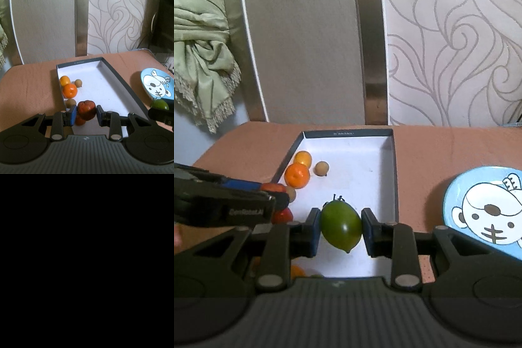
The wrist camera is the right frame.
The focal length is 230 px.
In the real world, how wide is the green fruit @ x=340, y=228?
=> 32 mm
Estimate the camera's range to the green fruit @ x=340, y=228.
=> 132 mm
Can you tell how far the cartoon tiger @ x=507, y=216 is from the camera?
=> 256 mm
